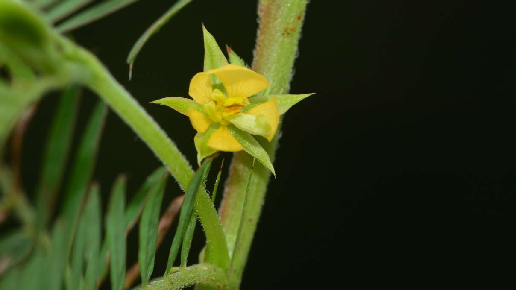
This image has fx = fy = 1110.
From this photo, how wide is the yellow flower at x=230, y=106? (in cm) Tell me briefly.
The real width of the yellow flower at x=230, y=106 is roughly 1 cm.
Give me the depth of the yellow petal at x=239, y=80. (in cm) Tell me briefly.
The camera is separated from the yellow petal at x=239, y=80 by 9 cm.
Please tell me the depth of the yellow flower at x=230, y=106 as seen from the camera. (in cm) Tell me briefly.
The yellow flower at x=230, y=106 has a depth from the camera of 10 cm.
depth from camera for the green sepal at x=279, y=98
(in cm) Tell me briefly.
From the lens, the green sepal at x=279, y=98 is about 10 cm away.
